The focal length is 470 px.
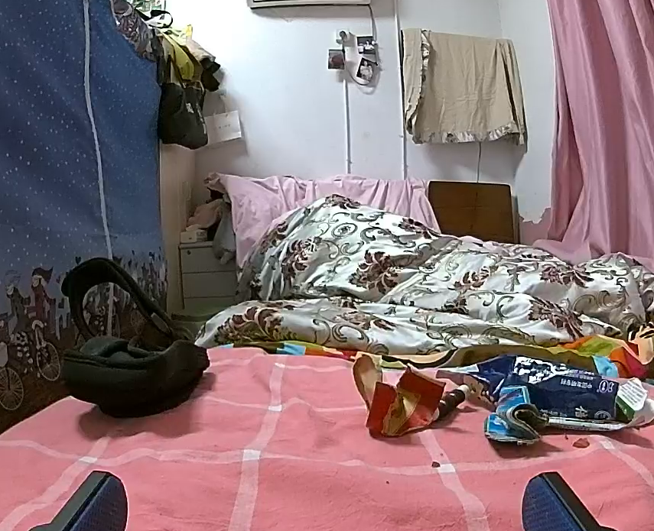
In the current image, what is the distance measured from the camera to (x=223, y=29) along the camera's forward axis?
276.1 cm

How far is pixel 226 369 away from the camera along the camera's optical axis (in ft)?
1.43

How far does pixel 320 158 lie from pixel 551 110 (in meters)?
1.39

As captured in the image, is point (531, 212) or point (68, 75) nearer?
point (68, 75)

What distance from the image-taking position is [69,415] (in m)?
0.31

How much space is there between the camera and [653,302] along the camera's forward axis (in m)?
1.10

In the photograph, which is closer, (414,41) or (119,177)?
(119,177)

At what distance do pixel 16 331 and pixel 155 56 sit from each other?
5.157ft

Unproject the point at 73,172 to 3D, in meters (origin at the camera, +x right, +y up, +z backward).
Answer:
(-0.675, 0.275, -1.124)

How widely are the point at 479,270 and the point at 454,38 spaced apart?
6.753 feet

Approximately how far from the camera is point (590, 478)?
0.20m

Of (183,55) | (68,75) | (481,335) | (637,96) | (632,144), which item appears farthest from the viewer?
(183,55)

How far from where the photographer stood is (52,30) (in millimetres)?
1003

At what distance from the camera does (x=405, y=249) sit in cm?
146.6

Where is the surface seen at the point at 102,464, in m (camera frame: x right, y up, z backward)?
(-0.134, -0.113, -0.236)

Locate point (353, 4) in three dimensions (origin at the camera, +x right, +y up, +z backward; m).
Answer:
(0.173, 1.735, -2.746)

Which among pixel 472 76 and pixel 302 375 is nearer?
pixel 302 375

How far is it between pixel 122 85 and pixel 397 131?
1.75 meters

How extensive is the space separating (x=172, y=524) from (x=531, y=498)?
0.16 metres

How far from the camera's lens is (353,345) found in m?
0.90

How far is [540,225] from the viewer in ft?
7.84

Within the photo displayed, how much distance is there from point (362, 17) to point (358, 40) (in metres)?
0.18

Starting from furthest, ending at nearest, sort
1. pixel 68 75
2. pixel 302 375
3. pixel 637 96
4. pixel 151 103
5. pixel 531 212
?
pixel 531 212 → pixel 151 103 → pixel 637 96 → pixel 68 75 → pixel 302 375
